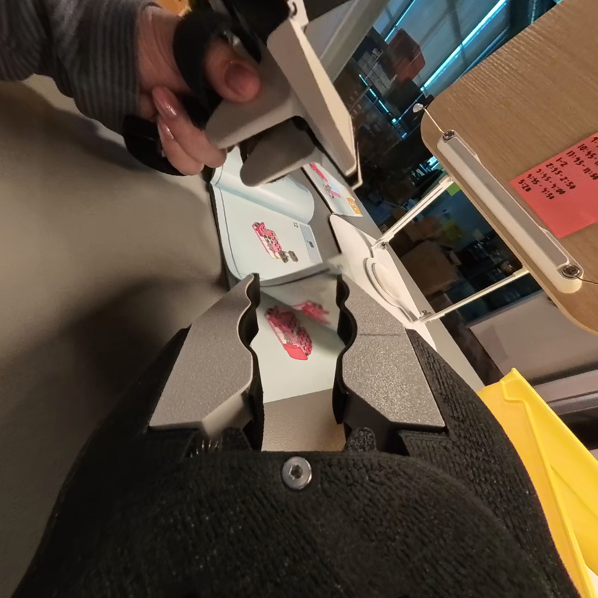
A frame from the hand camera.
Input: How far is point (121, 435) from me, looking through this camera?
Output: 6.1 centimeters
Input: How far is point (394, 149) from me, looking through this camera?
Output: 339.5 centimeters
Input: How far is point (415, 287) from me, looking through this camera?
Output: 48.0 centimeters
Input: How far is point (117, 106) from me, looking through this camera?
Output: 14.9 centimeters
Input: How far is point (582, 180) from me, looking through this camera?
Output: 23.9 centimeters
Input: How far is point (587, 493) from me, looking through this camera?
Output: 17.9 centimeters
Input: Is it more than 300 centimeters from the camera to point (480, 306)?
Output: yes
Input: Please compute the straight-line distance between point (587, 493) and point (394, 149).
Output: 402.3 centimeters
